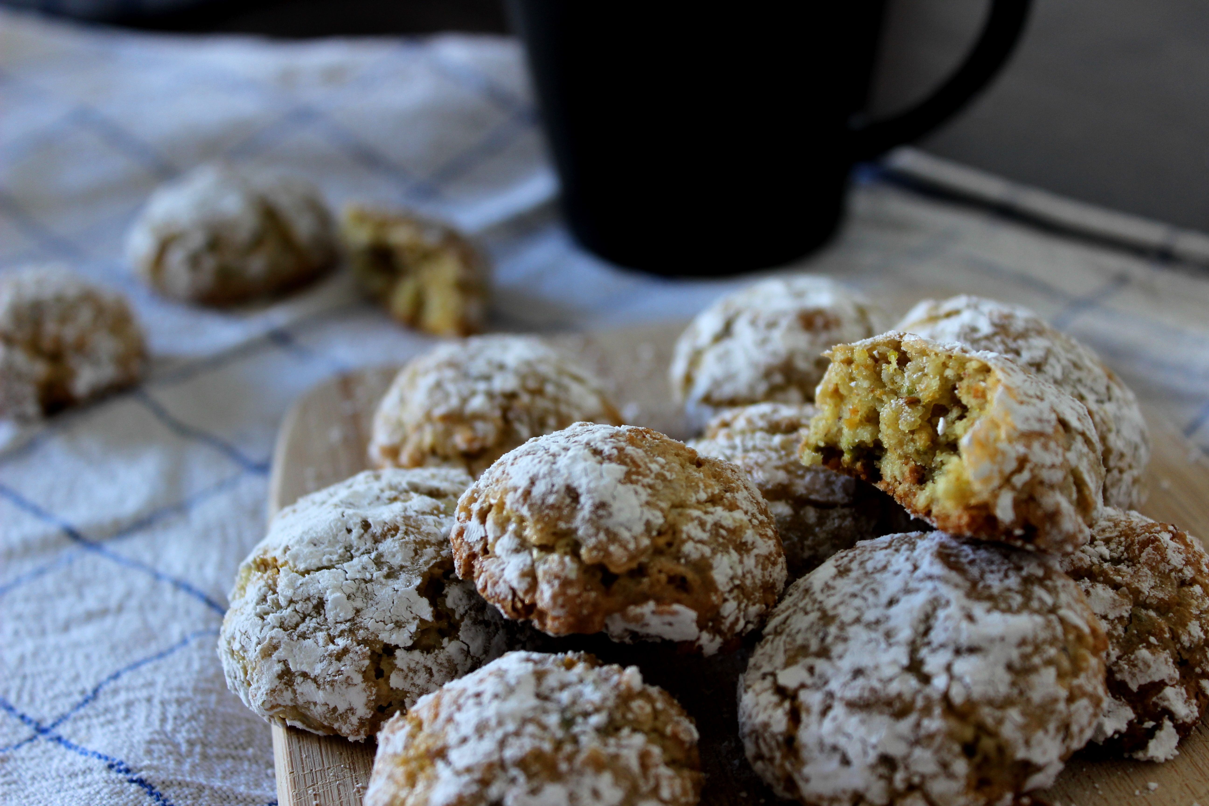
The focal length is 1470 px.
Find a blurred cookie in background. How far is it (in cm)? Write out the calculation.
Pixel: (483, 402)
Opposite edges: (374, 427), (594, 378)
Apparent size = sqrt((594 - 374)^2 + (427 - 378)^2) = 225 px
Physical size: about 4.0 cm
Distance = focal length * physical size / apparent size = 1470 * 4.0 / 225 = 26.1 cm
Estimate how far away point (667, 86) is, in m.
0.344
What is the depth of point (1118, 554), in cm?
22.2
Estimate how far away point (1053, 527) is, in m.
0.197
